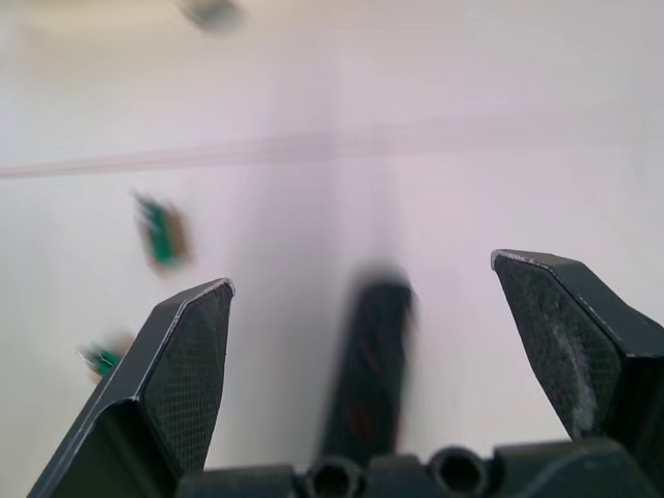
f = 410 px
Straight-line distance, pixel (569, 413) to pixel (375, 316)? Give it in mm.
Answer:
121
How far away from the viewer does pixel (393, 374) sit? Give it in mm.
Answer:
179
Which is closest to the camera between pixel (552, 363) and pixel (375, 316)?
Answer:
pixel (552, 363)
Given pixel (332, 169) and pixel (392, 414), return the one closer to the camera.
Answer:
pixel (392, 414)
Guess how far pixel (386, 398) is from the lens. Give it in mm.
Answer:
176
How far back from the lens is pixel (569, 413)? Give it in mm.
Answer:
72
